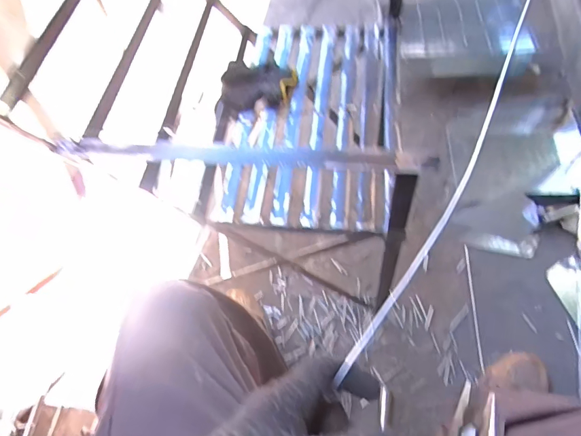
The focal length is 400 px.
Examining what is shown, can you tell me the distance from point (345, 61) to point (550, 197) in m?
0.635

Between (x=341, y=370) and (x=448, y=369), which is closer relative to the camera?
(x=341, y=370)

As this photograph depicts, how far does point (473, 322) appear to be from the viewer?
855 millimetres

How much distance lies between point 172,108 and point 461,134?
2.781 feet

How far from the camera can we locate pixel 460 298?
88.4cm

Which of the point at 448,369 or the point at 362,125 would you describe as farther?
the point at 448,369

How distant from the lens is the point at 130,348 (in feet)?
1.221

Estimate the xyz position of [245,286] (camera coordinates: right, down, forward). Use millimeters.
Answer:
(-103, 158, 909)

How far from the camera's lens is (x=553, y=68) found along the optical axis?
3.767 ft

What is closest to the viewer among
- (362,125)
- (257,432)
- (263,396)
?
(257,432)

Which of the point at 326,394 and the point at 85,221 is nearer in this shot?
the point at 326,394

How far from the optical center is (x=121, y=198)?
0.934 metres

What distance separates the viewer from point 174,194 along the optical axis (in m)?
0.540

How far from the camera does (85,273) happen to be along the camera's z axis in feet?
2.888

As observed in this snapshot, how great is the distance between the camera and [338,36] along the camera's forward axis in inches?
27.68

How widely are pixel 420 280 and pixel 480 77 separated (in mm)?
602

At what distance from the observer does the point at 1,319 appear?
2.601ft

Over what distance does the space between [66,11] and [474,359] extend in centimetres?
91.2

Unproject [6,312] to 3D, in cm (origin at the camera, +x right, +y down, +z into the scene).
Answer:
(-57.0, 19.0, 79.6)

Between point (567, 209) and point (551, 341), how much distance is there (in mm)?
306

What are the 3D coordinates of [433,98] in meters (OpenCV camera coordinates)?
(0.405, -0.340, 1.125)

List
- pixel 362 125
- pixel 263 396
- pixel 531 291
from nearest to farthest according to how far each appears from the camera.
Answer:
pixel 263 396, pixel 362 125, pixel 531 291

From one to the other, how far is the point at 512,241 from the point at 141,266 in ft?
2.824
